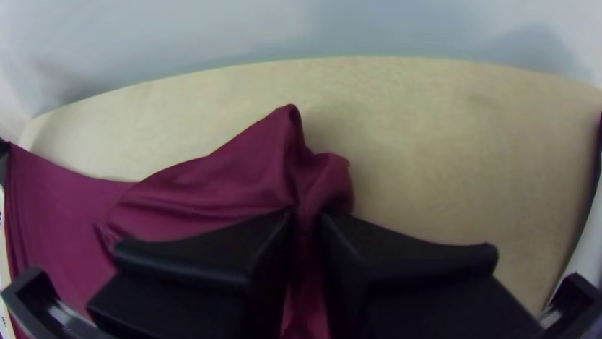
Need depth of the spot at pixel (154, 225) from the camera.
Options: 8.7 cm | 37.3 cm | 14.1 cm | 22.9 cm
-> 14.1 cm
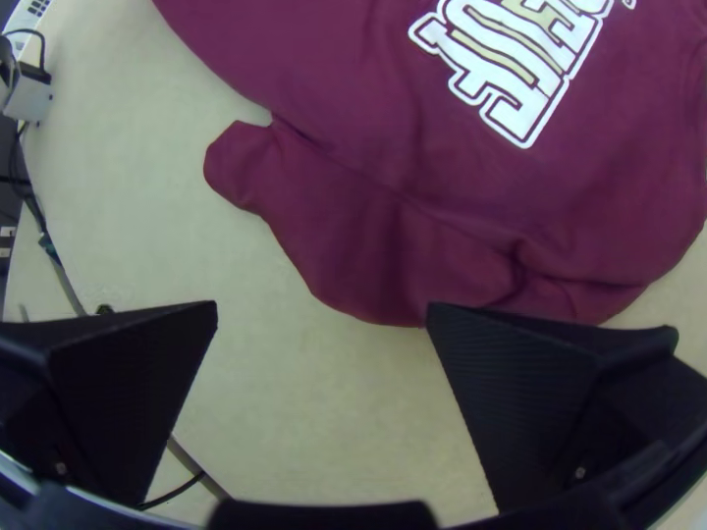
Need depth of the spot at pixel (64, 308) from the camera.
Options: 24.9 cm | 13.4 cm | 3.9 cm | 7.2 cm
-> 24.9 cm
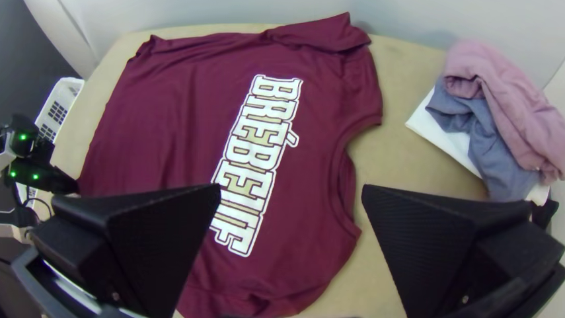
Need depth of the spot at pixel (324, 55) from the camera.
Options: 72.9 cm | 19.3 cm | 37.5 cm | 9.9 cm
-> 37.5 cm
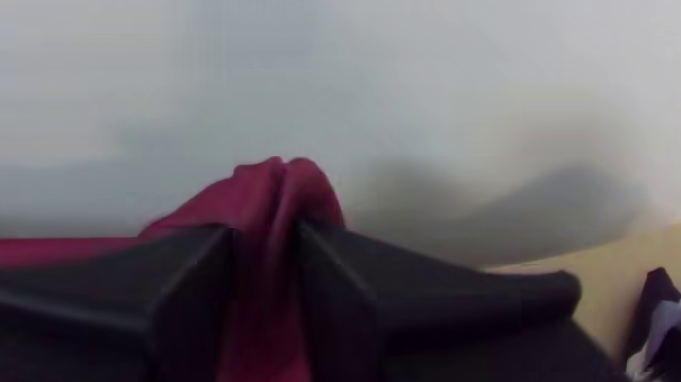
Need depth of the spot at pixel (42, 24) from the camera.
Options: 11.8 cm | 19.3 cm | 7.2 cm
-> 11.8 cm
